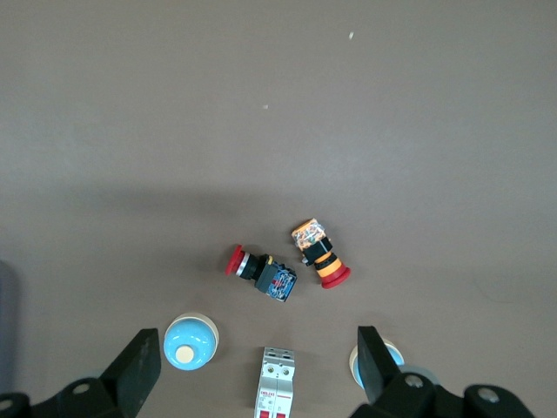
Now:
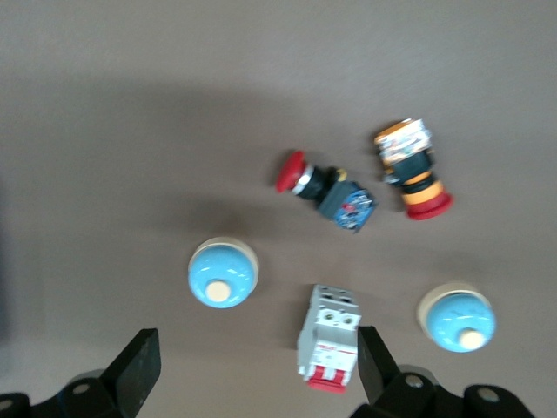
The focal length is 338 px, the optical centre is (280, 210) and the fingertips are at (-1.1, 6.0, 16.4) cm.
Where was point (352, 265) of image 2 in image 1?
[289, 328]
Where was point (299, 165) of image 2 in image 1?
[239, 254]
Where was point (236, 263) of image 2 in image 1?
[199, 331]
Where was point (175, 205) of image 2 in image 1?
[154, 289]
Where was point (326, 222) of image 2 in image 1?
[263, 295]
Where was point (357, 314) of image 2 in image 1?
[292, 367]
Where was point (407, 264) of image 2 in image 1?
[332, 324]
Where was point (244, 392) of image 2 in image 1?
out of view
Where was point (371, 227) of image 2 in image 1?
[296, 296]
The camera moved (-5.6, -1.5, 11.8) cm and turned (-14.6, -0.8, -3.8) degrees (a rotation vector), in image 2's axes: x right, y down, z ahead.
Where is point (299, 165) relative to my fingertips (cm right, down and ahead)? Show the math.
Match in image 1: (239, 254)
Lens distortion: small
Corrected for the turn = (239, 254) rotated by (14.6, 0.8, 3.8) degrees = (244, 165)
Shift in x = 244 - 299 = -55 px
Pixels from centre = 244 - 280 = -36 px
Depth = (focal length * move right - pixels from centre * move ahead) / shift = (338 * (-5.6) - (-36) * 11.8) / (-55) = (-1892.8 - (-424.8)) / (-55) = -1468 / (-55) = 26.7 cm
Right of the camera = (x - centre x) * depth / focal length = (299 - 280) * 26.7 / 338 = 1.5 cm
Down from the camera = (y - centre y) * depth / focal length = (165 - 210) * 26.7 / 338 = -3.6 cm
From the fingertips = (right, down, depth) - fingertips = (1.5, -3.6, 26.7) - (-1.1, 6.0, 16.4) = (2.6, -9.6, 10.3) cm
Between the fingers? no
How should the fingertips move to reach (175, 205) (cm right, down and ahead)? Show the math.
Match in image 1: (154, 289)
Lens distortion: small
Corrected for the turn = (154, 289) rotated by (14.6, 0.8, 3.8) degrees = (160, 193)
Shift in x = 160 - 175 = -15 px
Pixels from centre = 160 - 280 = -120 px
Depth = (focal length * move right - pixels from centre * move ahead) / shift = (338 * (-5.6) - (-120) * 11.8) / (-15) = (-1892.8 - (-1416)) / (-15) = -476.8 / (-15) = 31.8 cm
Right of the camera = (x - centre x) * depth / focal length = (175 - 280) * 31.8 / 338 = -9.9 cm
Down from the camera = (y - centre y) * depth / focal length = (205 - 210) * 31.8 / 338 = -0.5 cm
From the fingertips = (right, down, depth) - fingertips = (-9.9, -0.5, 31.8) - (-1.1, 6.0, 16.4) = (-8.8, -6.5, 15.4) cm
Between the fingers? no
